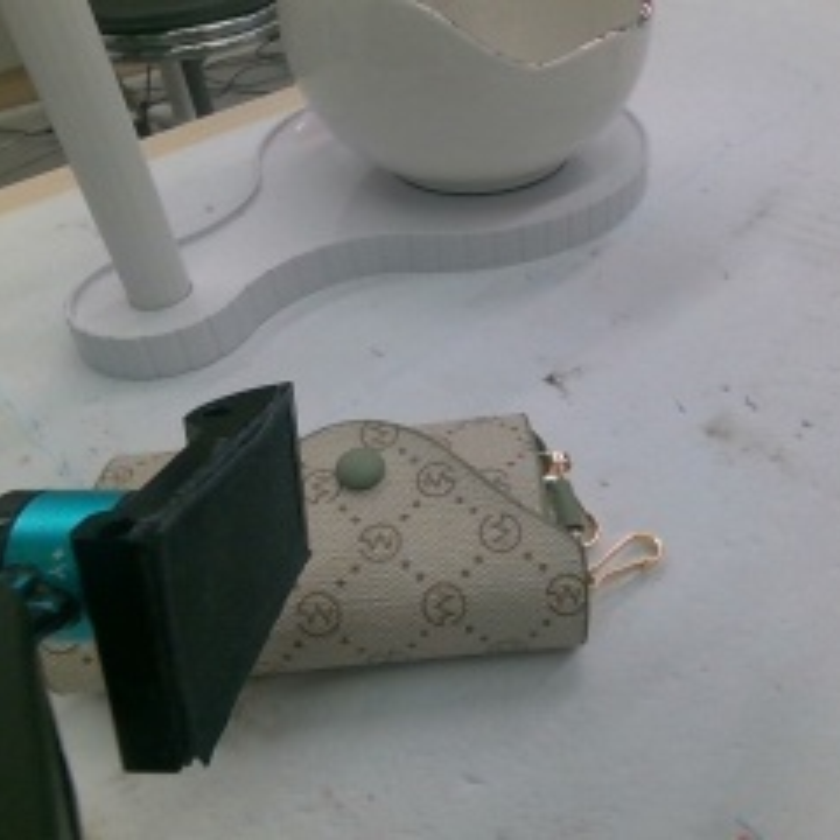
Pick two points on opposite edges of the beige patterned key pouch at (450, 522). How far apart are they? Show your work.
Actual span ≈ 5.3 cm
Edge pixels: (442, 424), (462, 654)
Apparent span = √((462 − 442)² + (654 − 424)²) = 231 px
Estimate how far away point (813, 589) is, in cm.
17.7
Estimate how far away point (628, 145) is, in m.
0.33
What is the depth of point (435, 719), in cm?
15.6
